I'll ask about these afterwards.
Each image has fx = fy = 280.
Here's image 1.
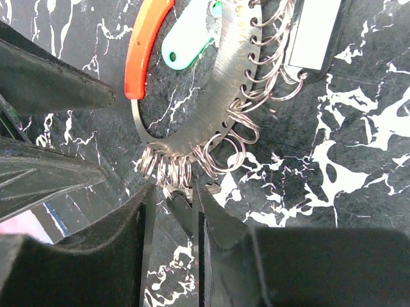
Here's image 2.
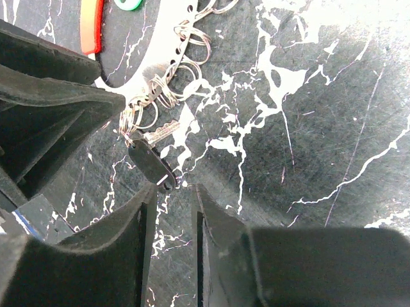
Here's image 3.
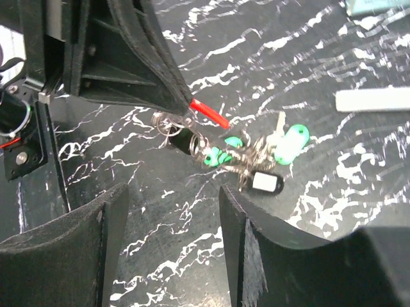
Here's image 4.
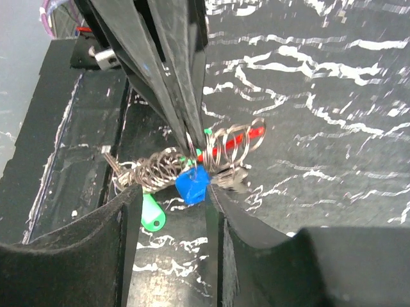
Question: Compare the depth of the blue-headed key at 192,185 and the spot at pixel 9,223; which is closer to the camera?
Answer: Weighing the blue-headed key at 192,185 against the spot at pixel 9,223 for camera distance, the nearer is the blue-headed key at 192,185.

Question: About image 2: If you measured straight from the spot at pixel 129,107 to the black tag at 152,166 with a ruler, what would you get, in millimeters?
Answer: From the spot at pixel 129,107 to the black tag at 152,166 it is 48 mm.

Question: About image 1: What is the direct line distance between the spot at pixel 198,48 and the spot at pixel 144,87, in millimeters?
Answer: distance from the spot at pixel 198,48 to the spot at pixel 144,87 is roughly 55 mm

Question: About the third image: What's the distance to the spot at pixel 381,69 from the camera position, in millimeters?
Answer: Measured from the camera, the spot at pixel 381,69 is 329 mm away.

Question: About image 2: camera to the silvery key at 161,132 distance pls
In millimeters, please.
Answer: Relative to the camera, the silvery key at 161,132 sits at a depth of 195 mm.

